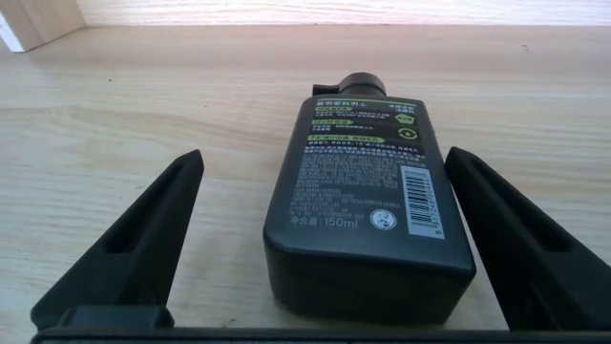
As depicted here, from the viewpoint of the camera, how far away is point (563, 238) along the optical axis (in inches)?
3.03

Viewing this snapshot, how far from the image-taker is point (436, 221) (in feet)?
0.313

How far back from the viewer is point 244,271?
0.441 ft

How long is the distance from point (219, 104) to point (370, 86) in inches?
4.92

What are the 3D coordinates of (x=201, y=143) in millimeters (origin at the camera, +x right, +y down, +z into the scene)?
(-67, -19, 205)

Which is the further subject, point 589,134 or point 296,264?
point 589,134

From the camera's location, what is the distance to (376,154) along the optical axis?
0.394ft

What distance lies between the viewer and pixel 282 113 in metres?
0.235

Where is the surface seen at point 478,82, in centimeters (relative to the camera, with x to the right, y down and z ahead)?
(15.5, -8.0, 27.1)

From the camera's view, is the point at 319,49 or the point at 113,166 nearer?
the point at 113,166

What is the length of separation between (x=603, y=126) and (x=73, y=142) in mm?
365

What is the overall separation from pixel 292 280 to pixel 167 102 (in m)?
0.202

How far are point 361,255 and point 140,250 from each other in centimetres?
5.7

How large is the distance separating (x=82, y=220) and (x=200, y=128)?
9.3 centimetres

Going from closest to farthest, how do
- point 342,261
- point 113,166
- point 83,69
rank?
point 342,261
point 113,166
point 83,69

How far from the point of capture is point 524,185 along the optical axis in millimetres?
170

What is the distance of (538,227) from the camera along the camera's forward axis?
0.082 meters

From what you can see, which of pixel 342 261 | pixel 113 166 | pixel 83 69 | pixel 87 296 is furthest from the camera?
pixel 83 69

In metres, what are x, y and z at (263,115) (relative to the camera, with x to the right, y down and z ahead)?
(-0.030, -0.043, 0.233)

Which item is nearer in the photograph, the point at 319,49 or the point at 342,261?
the point at 342,261

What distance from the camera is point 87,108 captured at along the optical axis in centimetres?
23.9

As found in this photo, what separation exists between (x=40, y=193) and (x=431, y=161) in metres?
0.201

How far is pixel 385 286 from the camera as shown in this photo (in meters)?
0.094
